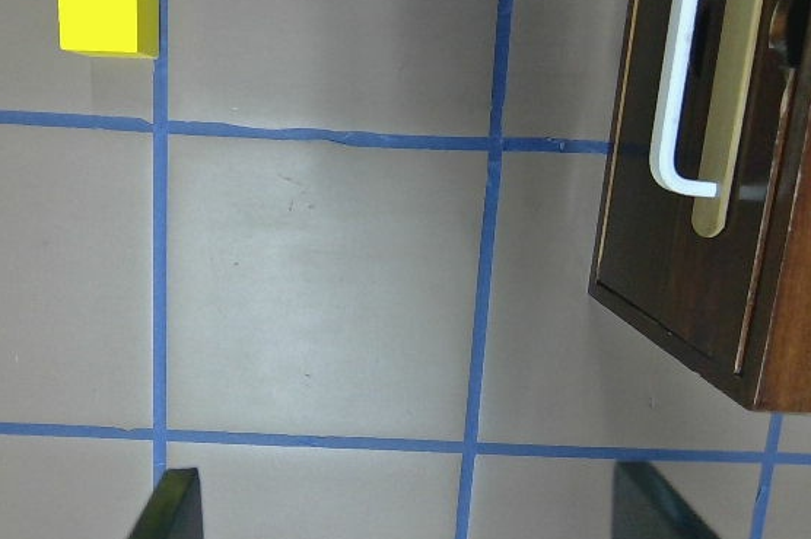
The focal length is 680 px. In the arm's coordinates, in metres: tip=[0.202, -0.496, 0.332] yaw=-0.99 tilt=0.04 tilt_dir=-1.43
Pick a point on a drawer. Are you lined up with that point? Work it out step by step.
Drawer: pixel (705, 162)
Going straight down, the gripper lands at: (351, 254)
Offset right in the picture ≈ 0.178 m
Offset up in the picture ≈ 0.066 m
Picture right, in the arm's axes = (cos(yaw), sin(yaw)) = (cos(-0.99), sin(-0.99)) = (0.549, -0.836)
Picture up, in the arm's axes = (-sin(yaw), cos(yaw)) = (0.836, 0.549)
Move = offset right × picture right + offset up × picture up = 0.178 × (0.549, -0.836) + 0.066 × (0.836, 0.549) = (0.153, -0.113) m
Goal = tip + move = (0.202, -0.496) + (0.153, -0.113) = (0.355, -0.609) m
Distance to move = √(0.153² + (-0.113)²) = 0.190 m
Lined up (within 0.02 m)? 0.190 ≥ 0.02, so no
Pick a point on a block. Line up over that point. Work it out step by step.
Block: pixel (107, 13)
Going straight down, the gripper lands at: (351, 254)
Offset right in the picture ≈ -0.149 m
Offset up in the picture ≈ 0.165 m
Picture right, in the arm's axes = (cos(yaw), sin(yaw)) = (cos(-0.99), sin(-0.99)) = (0.549, -0.836)
Picture up, in the arm's axes = (-sin(yaw), cos(yaw)) = (0.836, 0.549)
Move = offset right × picture right + offset up × picture up = -0.149 × (0.549, -0.836) + 0.165 × (0.836, 0.549) = (0.056, 0.215) m
Goal = tip + move = (0.202, -0.496) + (0.056, 0.215) = (0.258, -0.281) m
Distance to move = √(0.056² + 0.215²) = 0.222 m
Lined up to begin with (within 0.02 m)? 0.222 ≥ 0.02, so no
